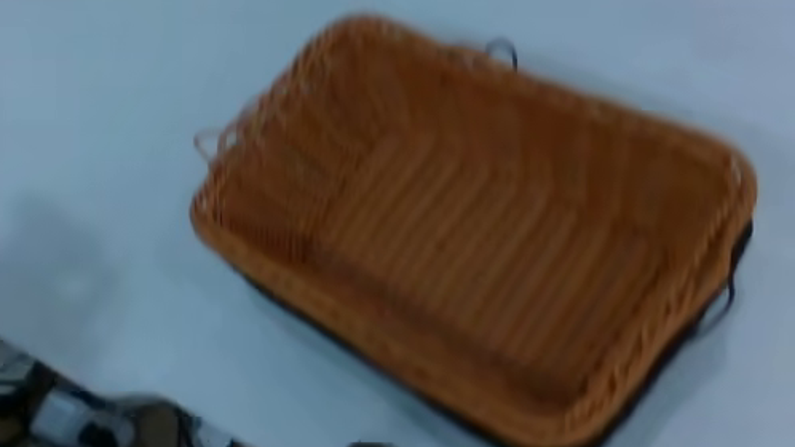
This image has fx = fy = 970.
Input: Quick check: width of the brown basket in cm? A rough figure will do. Tell me briefly.
Output: The width across the brown basket works out to 20 cm.
Input: camera to the brown basket distance pls
Use cm. A rough figure will do. Tell me briefly.
Output: The brown basket appears at a camera distance of 65 cm.
